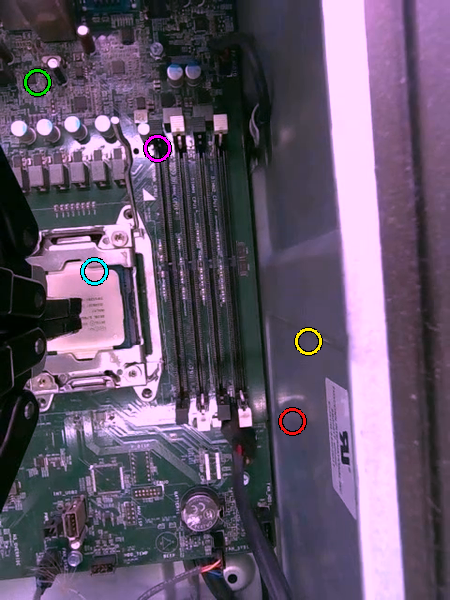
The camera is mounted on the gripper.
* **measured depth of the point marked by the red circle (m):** 0.146
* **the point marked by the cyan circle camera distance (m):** 0.185
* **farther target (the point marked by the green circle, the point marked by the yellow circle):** point marked by the green circle
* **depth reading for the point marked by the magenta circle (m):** 0.187
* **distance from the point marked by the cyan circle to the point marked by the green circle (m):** 0.101
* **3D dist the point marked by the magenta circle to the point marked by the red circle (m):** 0.145
